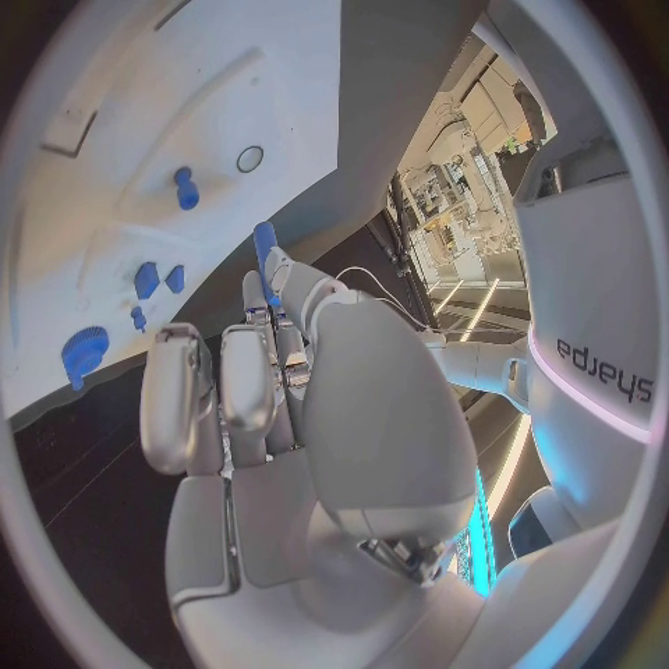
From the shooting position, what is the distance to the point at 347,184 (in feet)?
0.885

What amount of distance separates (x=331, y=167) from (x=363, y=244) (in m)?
0.467

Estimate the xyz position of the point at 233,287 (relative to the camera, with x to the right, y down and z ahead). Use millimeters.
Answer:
(-186, -73, 340)

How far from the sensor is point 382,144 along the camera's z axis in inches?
8.30

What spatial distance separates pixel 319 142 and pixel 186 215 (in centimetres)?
13.3

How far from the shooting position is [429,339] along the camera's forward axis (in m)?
0.455

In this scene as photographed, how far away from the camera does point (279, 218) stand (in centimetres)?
23.5

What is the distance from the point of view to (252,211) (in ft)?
0.586

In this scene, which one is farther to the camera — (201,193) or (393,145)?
(393,145)

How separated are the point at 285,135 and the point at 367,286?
544mm

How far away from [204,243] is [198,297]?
0.133 meters

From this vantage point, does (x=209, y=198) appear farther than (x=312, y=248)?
No

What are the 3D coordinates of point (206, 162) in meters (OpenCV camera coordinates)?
(-0.080, -0.091, 0.090)

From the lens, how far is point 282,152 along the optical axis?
0.132 m

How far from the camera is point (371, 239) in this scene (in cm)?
65.1

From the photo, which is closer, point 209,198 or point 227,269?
point 209,198

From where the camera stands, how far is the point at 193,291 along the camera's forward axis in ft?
0.767
